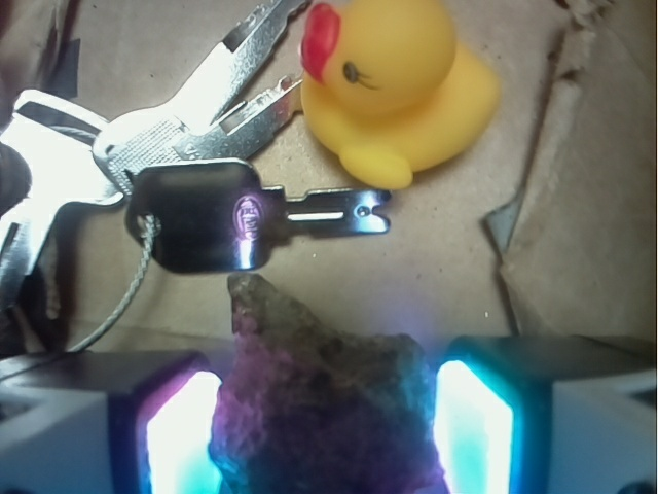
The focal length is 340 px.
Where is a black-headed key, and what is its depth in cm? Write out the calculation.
Pixel: (220, 221)
Opposite edges: (126, 219), (375, 209)
Size in the image = √((375 - 126)² + (219 - 209)²) = 249 px
Real size ≈ 4.8 cm
Depth = focal length × real size / size in the image = 340 × 4.8 / 249 = 6.6 cm
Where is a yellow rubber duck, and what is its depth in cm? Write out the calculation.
Pixel: (398, 97)
Opposite edges: (315, 133), (453, 29)
Size in the image = √((453 - 315)² + (133 - 29)²) = 173 px
Real size ≈ 2.6 cm
Depth = focal length × real size / size in the image = 340 × 2.6 / 173 = 5.1 cm
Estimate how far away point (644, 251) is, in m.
0.06
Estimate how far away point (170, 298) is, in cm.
7.0
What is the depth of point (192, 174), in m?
0.06
